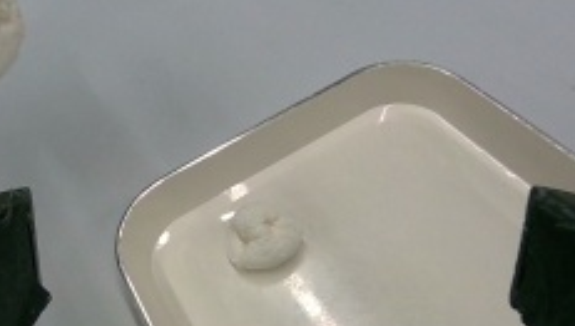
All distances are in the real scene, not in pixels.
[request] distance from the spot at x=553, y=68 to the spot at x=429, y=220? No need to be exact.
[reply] Approximately 10 centimeters.
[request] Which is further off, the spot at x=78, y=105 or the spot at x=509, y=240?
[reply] The spot at x=78, y=105.
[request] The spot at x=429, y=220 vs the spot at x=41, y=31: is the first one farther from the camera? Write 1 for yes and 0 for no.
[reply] 0
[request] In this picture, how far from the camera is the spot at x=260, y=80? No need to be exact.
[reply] Approximately 26 centimeters.
